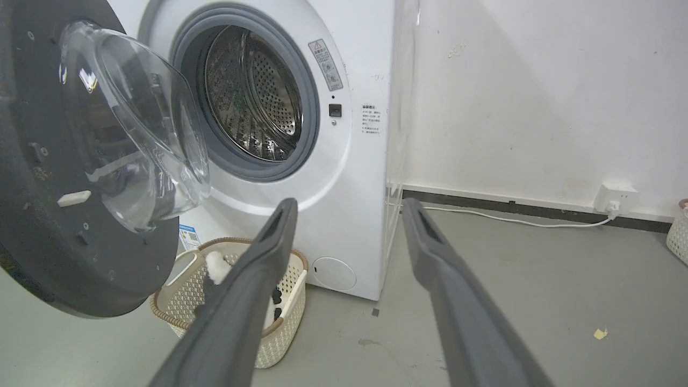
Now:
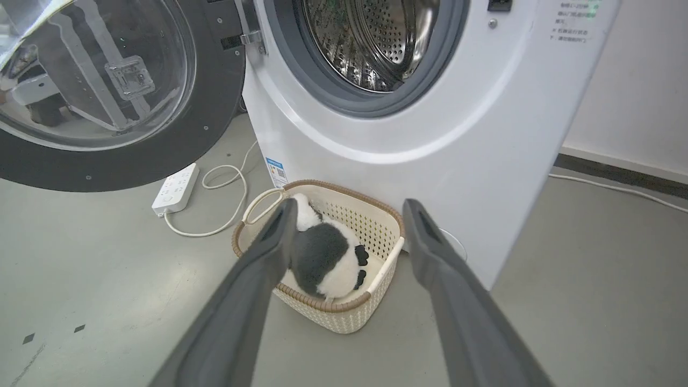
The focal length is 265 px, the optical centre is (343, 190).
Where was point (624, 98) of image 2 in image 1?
[446, 150]
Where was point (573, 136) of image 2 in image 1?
[420, 178]
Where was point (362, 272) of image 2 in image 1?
[278, 309]
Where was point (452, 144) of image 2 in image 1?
[326, 195]
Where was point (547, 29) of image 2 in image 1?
[359, 127]
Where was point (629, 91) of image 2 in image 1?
[448, 146]
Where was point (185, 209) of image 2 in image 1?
hidden
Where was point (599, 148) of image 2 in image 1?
[441, 185]
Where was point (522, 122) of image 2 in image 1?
[362, 178]
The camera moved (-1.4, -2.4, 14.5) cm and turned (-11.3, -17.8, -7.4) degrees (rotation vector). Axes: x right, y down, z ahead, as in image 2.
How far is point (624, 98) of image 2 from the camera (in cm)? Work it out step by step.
Same point in image 1: (446, 150)
Lens distortion: too large to triangulate
Estimated depth: about 60.1 cm
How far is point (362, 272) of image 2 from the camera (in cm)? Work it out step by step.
Same point in image 1: (278, 309)
Lens distortion: small
Without the rotation = (278, 309) rotated by (11.3, 17.8, 7.4) degrees = (353, 244)
Disparity in y = 244 - 272 = -28 px
Pixels from centre = 244 - 190 = 54 px
Depth = (focal length * move down - pixels from centre * move ahead) / disparity = (265 * (-2.4) - 54 * 14.5) / (-28) = (-636 - 783) / (-28) = -1419 / (-28) = 50.7 cm
